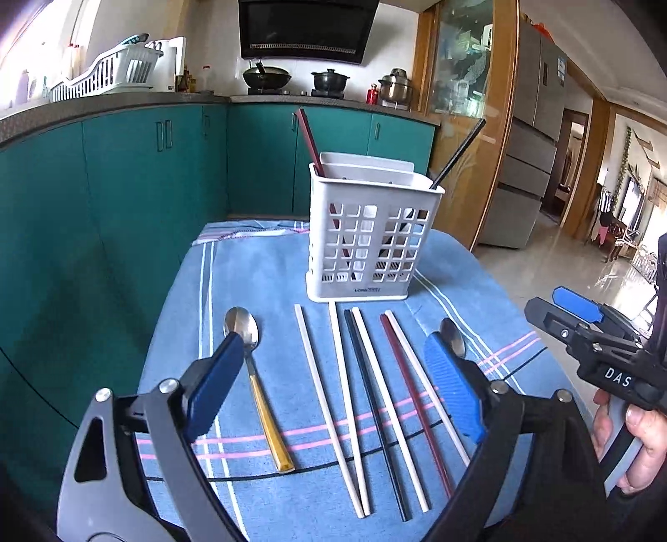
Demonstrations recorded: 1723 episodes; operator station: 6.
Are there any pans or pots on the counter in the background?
Yes, there is cookware on the counter in the background.

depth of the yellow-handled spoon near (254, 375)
21.4 cm

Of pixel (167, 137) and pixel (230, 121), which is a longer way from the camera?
pixel (230, 121)

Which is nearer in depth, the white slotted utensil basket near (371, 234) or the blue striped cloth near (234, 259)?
the white slotted utensil basket

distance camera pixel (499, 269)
146.7 cm

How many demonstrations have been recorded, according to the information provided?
1723 episodes

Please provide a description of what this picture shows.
The picture shows a kitchen in which gripper jaws with blue pads face a cloth-covered surface holding chopsticks, spoons and a white slotted utensil basket.

